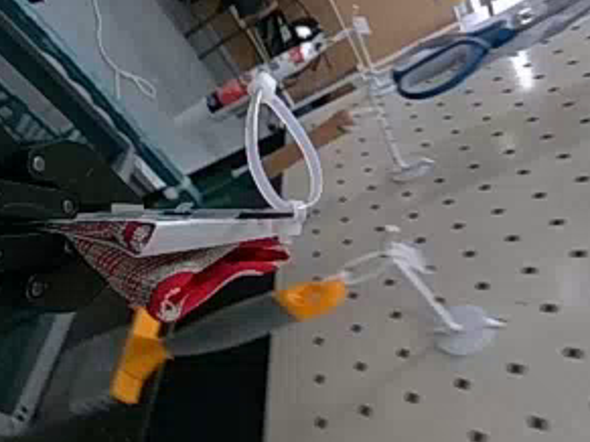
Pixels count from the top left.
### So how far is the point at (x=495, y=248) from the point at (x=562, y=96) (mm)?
167 millimeters

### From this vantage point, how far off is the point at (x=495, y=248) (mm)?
283 millimeters

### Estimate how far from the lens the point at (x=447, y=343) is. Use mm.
253 millimeters

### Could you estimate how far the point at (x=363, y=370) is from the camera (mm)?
274 millimeters

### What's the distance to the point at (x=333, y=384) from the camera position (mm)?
278 millimeters

